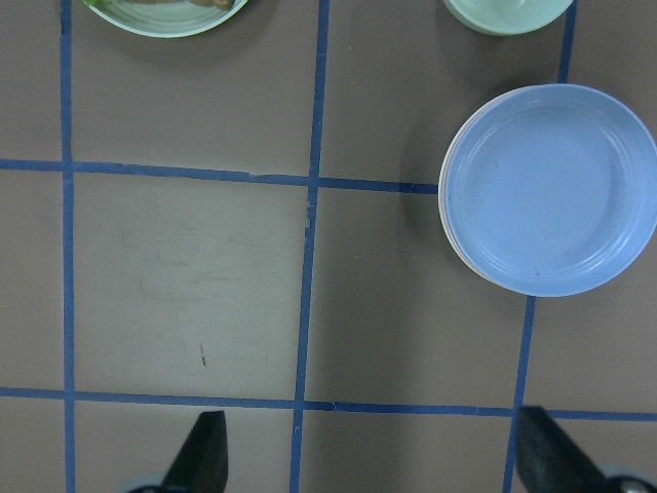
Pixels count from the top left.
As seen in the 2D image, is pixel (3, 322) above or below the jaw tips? above
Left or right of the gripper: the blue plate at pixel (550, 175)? right
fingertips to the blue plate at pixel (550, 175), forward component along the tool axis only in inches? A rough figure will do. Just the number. 13
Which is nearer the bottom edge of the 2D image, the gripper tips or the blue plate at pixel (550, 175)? the gripper tips
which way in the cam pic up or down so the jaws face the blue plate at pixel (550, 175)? up
